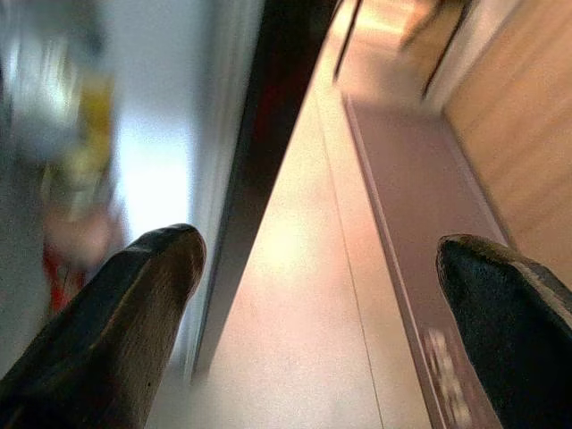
> 1900 mm — is the point at 278,377 closer than that to the camera?
A: Yes
B: No
A
> How far is the point at 492,345 from me, looking through this camera?
A: 50 mm
B: 77 mm
C: 117 mm
D: 33 mm
B
> How far are the point at 385,305 and the point at 322,330 from each other?
A: 391 mm
B: 199 mm
C: 101 mm
B
